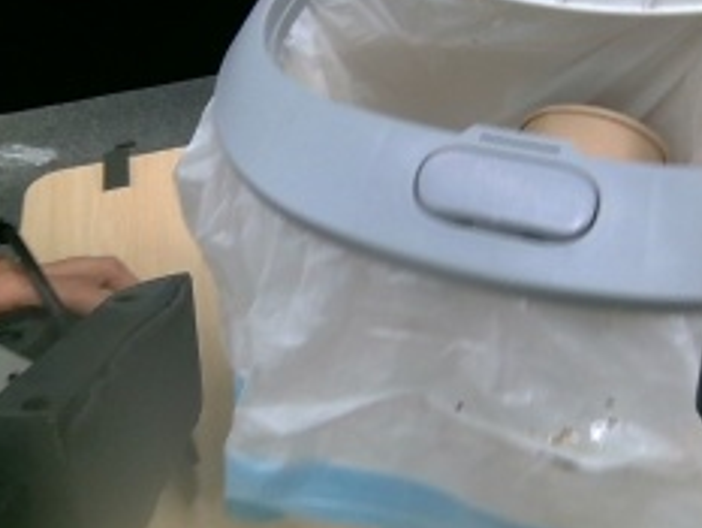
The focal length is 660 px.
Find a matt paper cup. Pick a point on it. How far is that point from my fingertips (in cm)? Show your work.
Where the fingertips would meet: pixel (442, 305), depth ≈ 11.2 cm
Matt paper cup: pixel (592, 134), depth ≈ 29.0 cm
Ahead = object depth − fingertip depth = 29.0 − 11.2 = 17.8 cm
Right of the fingertips ≈ 8.0 cm
Down from the fingertips ≈ -6.6 cm
Straight-line distance = √(ahead² + right² + down²) = √(17.8² + 8.0² + (-6.6)²) = 20.6 cm
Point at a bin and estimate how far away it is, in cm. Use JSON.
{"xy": [552, 230], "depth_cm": 14.3}
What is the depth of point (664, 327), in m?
0.14
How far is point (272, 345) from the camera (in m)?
0.18
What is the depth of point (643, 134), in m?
0.29
